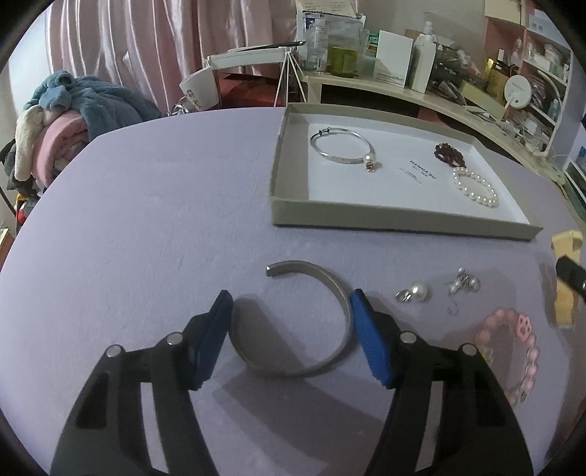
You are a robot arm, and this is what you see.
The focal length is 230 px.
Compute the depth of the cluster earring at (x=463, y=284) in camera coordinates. About 12.6 cm.
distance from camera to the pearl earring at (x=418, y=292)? About 11.8 cm.
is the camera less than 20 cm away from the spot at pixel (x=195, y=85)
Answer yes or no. No.
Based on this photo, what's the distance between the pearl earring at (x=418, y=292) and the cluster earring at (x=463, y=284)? About 4.9 cm.
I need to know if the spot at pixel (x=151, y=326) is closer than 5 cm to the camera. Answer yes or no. No.
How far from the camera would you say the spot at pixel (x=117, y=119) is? About 57.7 cm.
